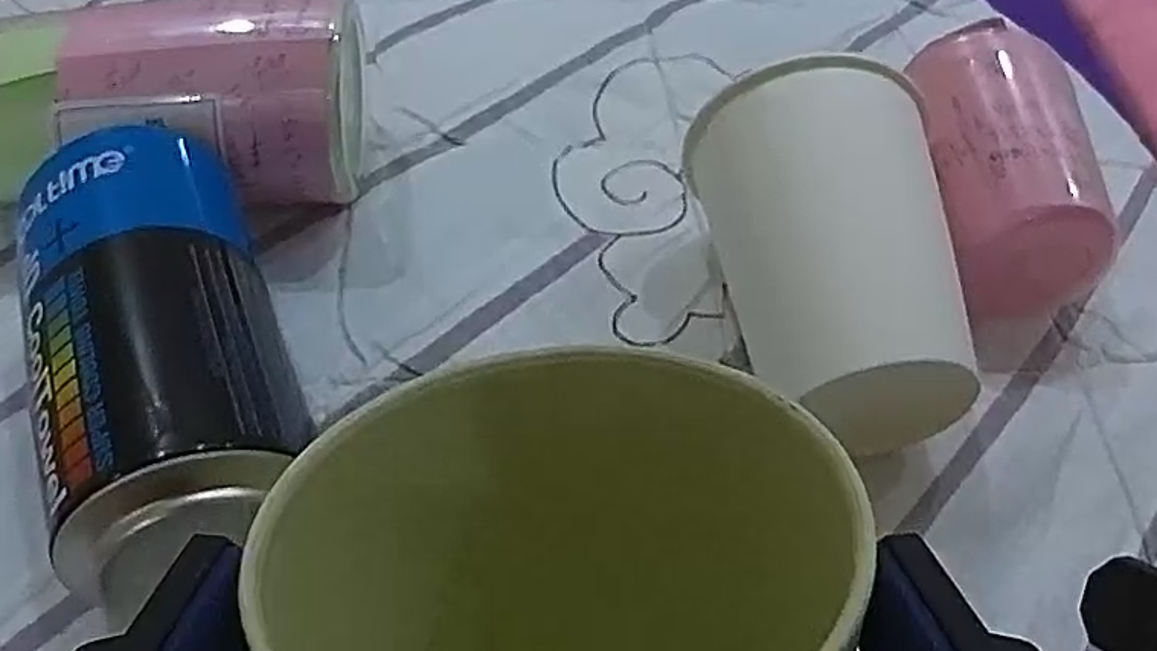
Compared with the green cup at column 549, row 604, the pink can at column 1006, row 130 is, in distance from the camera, farther.
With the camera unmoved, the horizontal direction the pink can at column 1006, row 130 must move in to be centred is left.
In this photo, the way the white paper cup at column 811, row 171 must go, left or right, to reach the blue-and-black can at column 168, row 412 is left.
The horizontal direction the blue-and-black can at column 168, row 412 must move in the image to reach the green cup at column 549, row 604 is right.
